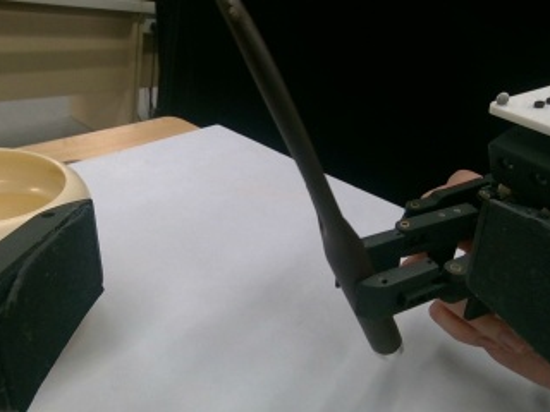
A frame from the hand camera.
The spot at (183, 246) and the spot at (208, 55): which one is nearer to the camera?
It looks like the spot at (183, 246) is nearer.
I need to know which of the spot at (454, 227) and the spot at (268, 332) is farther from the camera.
Looks like the spot at (268, 332).
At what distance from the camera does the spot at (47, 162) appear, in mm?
The depth is 217mm.
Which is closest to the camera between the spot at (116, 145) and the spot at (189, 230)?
The spot at (189, 230), by the look of it.
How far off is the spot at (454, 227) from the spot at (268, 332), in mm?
Approximately 147mm.
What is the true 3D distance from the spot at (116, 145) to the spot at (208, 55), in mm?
Close to 971mm.
